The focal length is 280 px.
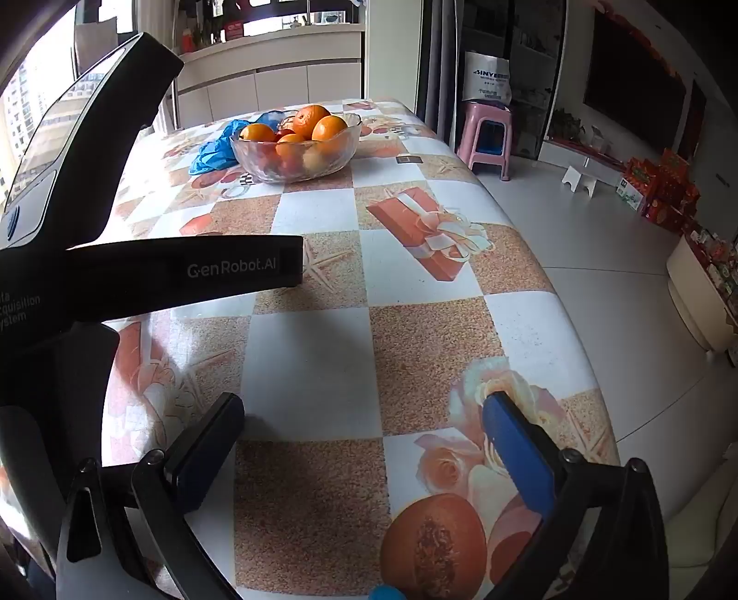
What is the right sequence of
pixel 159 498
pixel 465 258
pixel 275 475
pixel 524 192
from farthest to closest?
pixel 524 192
pixel 465 258
pixel 275 475
pixel 159 498

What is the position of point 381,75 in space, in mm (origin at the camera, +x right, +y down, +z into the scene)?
(97, -1198, 1038)

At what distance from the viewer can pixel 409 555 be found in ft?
0.25

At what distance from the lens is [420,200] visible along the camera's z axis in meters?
0.21

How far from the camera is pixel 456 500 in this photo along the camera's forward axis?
3.46 inches

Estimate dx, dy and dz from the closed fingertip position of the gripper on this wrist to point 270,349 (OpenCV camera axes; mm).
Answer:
(-46, -20, 3)

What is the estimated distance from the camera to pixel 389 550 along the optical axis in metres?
0.08

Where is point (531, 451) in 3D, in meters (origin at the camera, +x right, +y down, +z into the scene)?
(0.052, 0.042, 0.069)

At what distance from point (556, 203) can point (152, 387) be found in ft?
6.46

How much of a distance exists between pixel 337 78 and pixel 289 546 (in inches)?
66.90

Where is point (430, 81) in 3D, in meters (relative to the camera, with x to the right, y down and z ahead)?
(0.346, -1.191, 1.052)

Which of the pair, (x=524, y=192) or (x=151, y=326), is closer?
(x=151, y=326)

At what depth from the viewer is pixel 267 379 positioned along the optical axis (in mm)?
123

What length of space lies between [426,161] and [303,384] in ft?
0.81

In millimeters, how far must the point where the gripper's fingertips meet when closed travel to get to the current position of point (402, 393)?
20

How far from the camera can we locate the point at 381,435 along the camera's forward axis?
10.7 cm

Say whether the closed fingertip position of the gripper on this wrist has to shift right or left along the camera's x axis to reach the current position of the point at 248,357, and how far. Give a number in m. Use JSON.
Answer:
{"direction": "left", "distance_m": 0.056}

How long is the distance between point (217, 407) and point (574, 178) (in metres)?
2.42

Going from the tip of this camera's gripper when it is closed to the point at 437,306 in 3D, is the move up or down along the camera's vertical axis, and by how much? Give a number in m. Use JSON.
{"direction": "up", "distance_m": 0.041}

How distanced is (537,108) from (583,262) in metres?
1.30

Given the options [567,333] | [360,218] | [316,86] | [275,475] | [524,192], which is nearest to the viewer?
[275,475]

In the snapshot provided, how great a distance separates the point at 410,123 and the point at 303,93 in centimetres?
128.6

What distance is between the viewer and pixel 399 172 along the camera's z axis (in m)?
0.24

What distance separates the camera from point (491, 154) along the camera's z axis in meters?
1.35

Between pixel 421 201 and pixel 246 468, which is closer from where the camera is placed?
pixel 246 468

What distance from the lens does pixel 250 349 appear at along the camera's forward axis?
13.2 centimetres
